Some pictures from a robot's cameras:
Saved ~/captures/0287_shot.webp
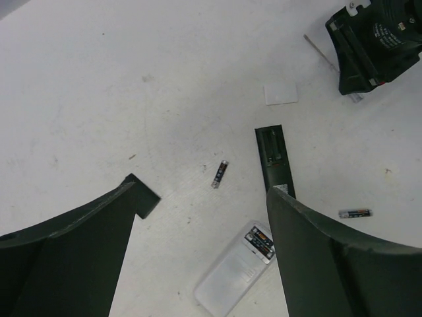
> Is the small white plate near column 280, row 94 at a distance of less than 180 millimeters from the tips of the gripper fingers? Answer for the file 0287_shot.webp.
no
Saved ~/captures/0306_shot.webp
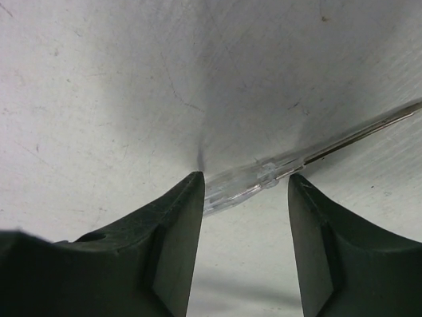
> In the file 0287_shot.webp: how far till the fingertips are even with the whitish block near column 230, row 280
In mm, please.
18 millimeters
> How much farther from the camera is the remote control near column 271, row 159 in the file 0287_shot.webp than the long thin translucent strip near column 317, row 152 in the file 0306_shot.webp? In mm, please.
239 millimeters
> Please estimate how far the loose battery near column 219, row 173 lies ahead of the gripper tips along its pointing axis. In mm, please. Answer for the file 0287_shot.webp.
144 millimeters
